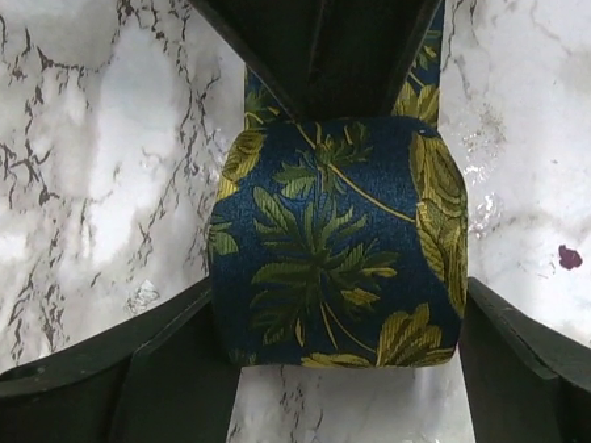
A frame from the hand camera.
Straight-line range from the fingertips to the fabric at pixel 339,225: 4 cm.
